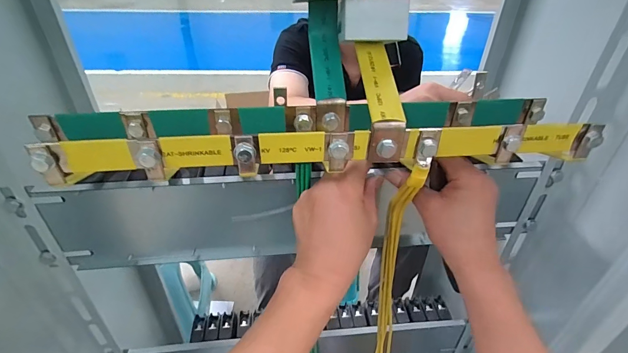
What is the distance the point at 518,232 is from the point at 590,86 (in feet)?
0.715

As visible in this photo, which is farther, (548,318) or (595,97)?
(548,318)

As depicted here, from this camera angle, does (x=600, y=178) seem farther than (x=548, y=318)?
No

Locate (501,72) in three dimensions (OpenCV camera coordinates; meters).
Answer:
(0.309, -0.173, 0.567)

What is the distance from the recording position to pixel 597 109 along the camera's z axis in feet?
1.294

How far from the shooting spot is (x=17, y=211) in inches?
15.18

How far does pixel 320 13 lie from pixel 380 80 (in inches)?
3.80

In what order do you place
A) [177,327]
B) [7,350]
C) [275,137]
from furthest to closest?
1. [177,327]
2. [7,350]
3. [275,137]

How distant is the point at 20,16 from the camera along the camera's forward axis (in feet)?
1.433

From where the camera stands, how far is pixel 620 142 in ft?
1.232

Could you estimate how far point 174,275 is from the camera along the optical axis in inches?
40.60

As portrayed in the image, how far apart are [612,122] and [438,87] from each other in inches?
7.56

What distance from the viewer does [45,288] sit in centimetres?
44.1

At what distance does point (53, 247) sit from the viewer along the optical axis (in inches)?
17.14

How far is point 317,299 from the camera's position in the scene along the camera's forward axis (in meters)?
0.308

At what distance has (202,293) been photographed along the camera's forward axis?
3.955ft

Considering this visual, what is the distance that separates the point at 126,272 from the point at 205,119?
494 millimetres

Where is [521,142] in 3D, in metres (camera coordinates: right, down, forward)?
(0.191, -0.031, 0.316)

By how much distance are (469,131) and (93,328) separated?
0.595 meters

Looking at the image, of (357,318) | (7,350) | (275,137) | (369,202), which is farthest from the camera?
(357,318)

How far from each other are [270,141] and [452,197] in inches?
7.49

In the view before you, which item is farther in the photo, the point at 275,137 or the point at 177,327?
the point at 177,327

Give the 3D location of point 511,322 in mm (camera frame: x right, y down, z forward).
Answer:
(166, 123, 289)
